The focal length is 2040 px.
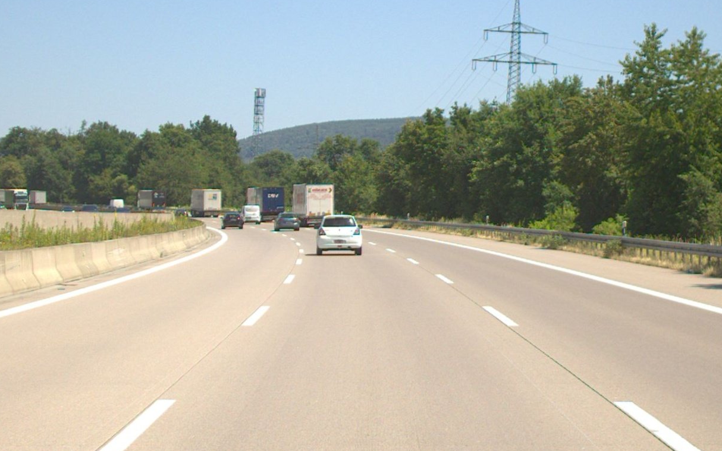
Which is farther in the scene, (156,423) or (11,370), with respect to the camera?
(11,370)

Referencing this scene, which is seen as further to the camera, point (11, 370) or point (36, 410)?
point (11, 370)

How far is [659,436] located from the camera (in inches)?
571

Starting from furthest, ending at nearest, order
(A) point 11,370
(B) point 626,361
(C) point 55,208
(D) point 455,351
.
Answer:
1. (C) point 55,208
2. (D) point 455,351
3. (B) point 626,361
4. (A) point 11,370

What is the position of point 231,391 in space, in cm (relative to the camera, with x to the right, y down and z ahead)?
(-115, 145, 1801)

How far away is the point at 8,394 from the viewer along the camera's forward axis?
57.8ft

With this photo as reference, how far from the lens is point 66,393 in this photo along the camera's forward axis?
1789 centimetres

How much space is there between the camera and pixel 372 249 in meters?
74.8

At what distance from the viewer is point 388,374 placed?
1984 cm

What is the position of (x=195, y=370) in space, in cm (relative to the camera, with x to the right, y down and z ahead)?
(-165, 144, 2040)

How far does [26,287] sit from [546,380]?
70.8 ft

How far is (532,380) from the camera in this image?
19.4 m

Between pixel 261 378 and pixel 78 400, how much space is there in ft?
8.95

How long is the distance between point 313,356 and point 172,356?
5.15 feet

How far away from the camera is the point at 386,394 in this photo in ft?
58.5

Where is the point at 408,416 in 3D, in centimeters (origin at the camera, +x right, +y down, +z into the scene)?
(37, 149, 1589)

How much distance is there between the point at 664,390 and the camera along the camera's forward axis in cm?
1830

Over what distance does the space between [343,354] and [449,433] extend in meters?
8.35

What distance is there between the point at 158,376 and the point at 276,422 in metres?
4.46

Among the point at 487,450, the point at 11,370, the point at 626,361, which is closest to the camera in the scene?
the point at 487,450

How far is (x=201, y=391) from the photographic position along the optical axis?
18.0 meters

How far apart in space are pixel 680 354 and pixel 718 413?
7.05 metres

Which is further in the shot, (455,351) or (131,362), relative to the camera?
(455,351)
